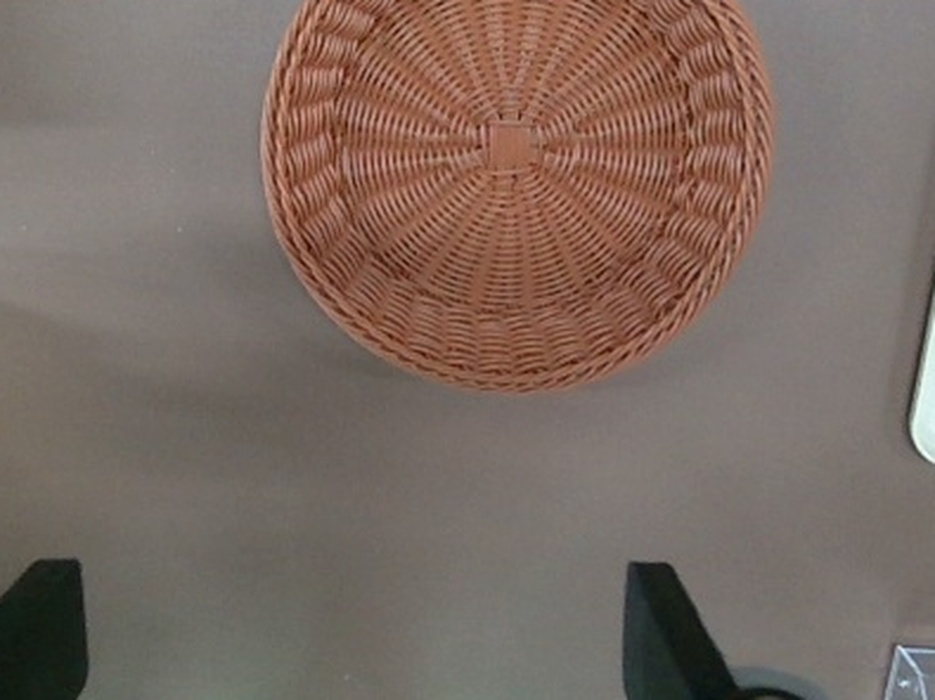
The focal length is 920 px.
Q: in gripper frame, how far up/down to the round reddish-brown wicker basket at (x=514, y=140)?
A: Up 7.1 cm.
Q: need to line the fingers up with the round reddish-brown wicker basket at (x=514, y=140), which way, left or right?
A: Right.
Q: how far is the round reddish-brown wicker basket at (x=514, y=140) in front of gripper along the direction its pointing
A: 42.2 cm.
